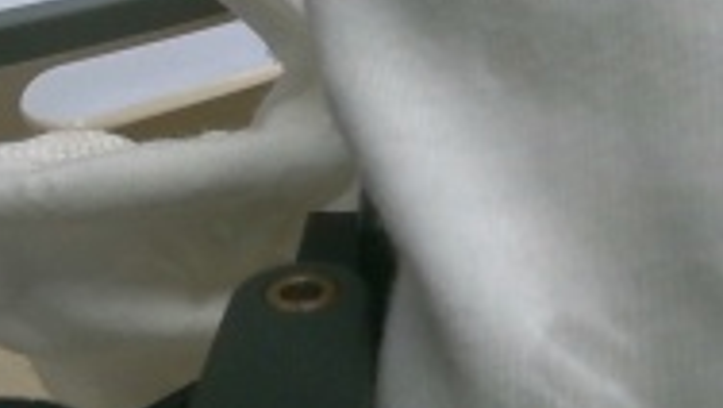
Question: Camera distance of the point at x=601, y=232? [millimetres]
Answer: roughly 61mm

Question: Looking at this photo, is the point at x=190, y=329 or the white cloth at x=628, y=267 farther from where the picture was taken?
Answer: the point at x=190, y=329

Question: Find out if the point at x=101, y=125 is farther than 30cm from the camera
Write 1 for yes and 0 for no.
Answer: 0

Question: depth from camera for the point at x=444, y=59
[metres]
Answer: roughly 0.065m

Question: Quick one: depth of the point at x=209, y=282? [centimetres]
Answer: roughly 12.4cm

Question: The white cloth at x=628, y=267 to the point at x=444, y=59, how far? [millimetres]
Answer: roughly 21mm

